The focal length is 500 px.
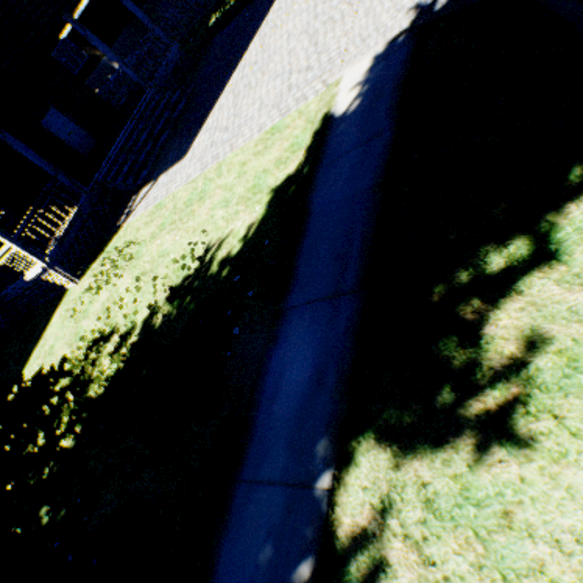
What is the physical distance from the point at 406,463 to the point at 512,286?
55.6 inches

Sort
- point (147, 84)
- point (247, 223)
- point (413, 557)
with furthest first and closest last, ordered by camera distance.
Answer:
point (147, 84) → point (247, 223) → point (413, 557)

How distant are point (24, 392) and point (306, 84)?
6.91 m

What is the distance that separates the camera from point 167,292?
27.1 feet

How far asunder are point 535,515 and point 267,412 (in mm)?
2384

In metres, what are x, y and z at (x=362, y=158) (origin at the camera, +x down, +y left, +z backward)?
(-1.59, -0.79, -5.96)

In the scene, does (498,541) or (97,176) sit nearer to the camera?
(498,541)

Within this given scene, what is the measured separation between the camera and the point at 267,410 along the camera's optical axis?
15.6 feet

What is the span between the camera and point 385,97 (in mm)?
6349

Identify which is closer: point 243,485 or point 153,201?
point 243,485

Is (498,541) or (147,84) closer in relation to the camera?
(498,541)

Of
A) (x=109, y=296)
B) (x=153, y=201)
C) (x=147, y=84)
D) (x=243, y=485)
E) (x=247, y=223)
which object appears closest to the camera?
(x=243, y=485)

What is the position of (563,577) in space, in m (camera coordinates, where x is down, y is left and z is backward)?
(1.34, -1.25, -2.68)

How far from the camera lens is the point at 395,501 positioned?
3.45 m

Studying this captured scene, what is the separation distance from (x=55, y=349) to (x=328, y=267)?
28.0 ft

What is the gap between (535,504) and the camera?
2.92 m

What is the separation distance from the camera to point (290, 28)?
37.8 feet

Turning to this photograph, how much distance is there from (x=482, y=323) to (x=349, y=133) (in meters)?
3.65

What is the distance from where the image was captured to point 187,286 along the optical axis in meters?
7.74

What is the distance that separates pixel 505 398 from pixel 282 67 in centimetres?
899

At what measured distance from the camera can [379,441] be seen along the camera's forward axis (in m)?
3.76

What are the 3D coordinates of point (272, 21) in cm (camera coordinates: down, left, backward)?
(-748, 60, -1329)

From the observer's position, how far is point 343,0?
9860 mm
